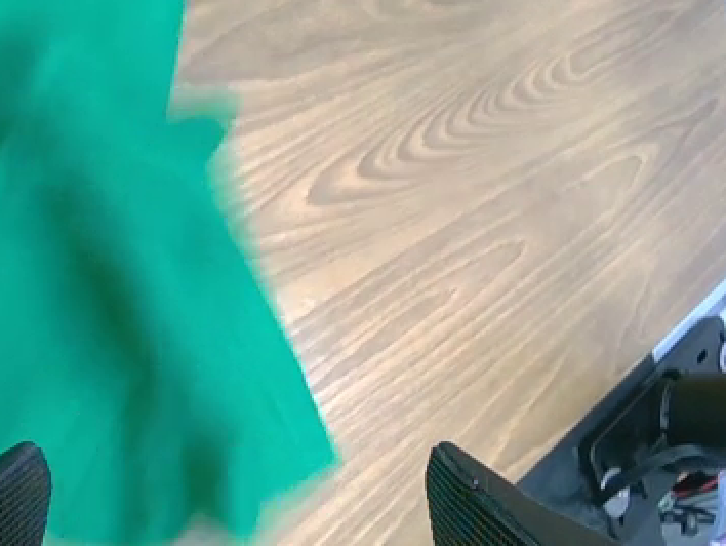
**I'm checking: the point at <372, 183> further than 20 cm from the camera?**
yes

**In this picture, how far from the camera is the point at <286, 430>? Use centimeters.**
33.4

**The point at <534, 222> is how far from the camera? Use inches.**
18.8

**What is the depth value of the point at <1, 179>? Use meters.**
0.263

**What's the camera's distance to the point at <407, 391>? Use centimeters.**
38.8

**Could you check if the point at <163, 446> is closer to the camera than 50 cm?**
yes

